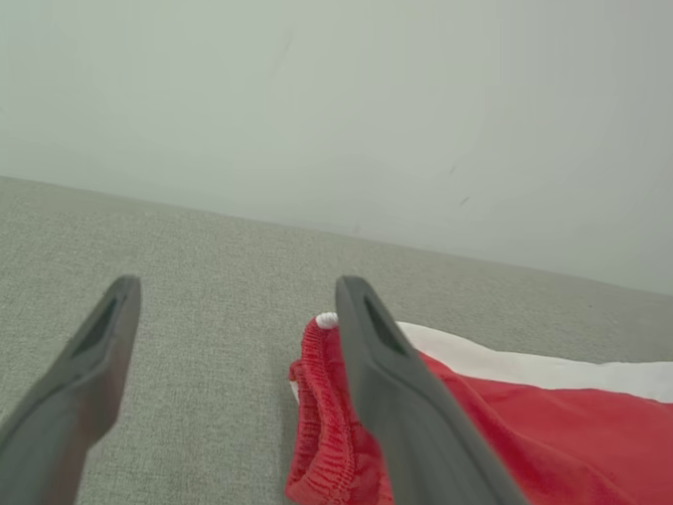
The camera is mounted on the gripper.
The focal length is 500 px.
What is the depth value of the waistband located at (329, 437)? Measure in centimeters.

20.1

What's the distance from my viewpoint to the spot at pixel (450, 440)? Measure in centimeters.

6.9

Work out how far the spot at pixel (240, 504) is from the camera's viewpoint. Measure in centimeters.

20.1

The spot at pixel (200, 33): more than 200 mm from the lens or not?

Yes.

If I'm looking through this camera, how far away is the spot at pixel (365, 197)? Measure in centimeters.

59.6

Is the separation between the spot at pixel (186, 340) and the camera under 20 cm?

No.

